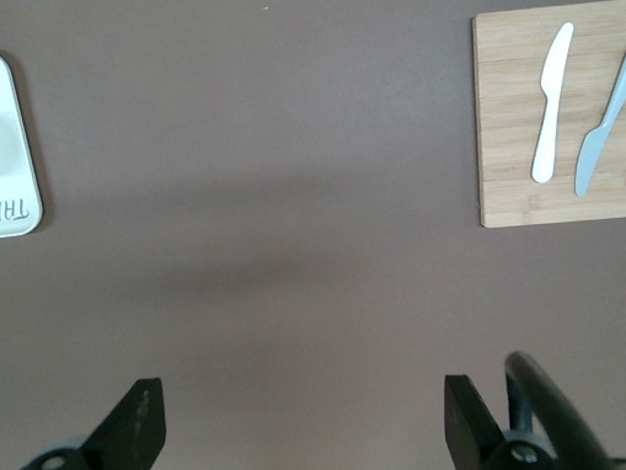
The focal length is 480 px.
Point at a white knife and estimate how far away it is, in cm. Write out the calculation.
Location: (551, 78)
Edges: (538, 181), (561, 27)
Size in the image = sqrt((561 - 538)**2 + (181 - 27)**2) = 156 px
Actual size ~ 16.7 cm
Depth = focal length * actual size / size in the image = 480 * 16.7 / 156 = 51.4 cm
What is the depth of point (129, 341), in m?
0.60
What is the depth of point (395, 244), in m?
0.57
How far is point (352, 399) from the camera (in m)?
0.61
